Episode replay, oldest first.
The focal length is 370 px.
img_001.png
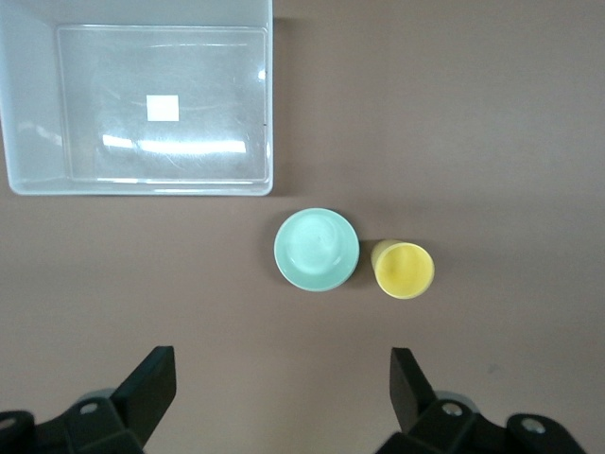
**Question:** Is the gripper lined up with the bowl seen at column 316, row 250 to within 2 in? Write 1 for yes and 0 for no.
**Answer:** 1

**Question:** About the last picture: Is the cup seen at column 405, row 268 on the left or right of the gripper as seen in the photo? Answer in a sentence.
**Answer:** Aligning the TCP with the cup seen at column 405, row 268 requires a shift to the right.

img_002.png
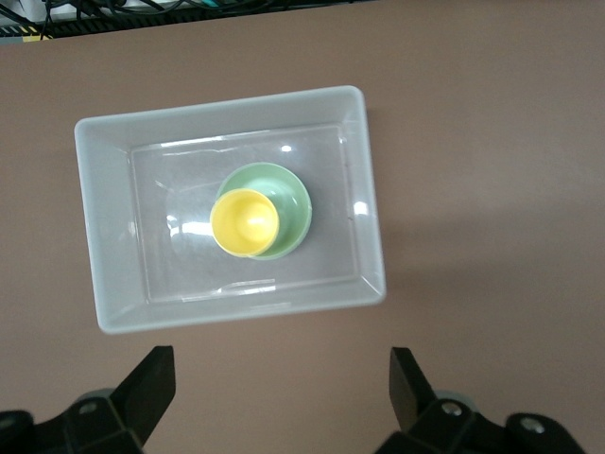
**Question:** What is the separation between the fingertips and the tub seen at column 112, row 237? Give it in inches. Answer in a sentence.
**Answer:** Right now, the tub seen at column 112, row 237 is 14.3 in from the gripper tips.

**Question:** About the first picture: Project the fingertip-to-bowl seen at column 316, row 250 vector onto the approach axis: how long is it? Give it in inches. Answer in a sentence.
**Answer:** Depth-wise, along the approach, the bowl seen at column 316, row 250 lies in front of the fingers by 15.3 in.

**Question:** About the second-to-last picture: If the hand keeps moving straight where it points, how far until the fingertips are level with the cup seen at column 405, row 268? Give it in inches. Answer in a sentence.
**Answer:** The remaining forward travel before the fingers are even with the cup seen at column 405, row 268 is 14.0 in.

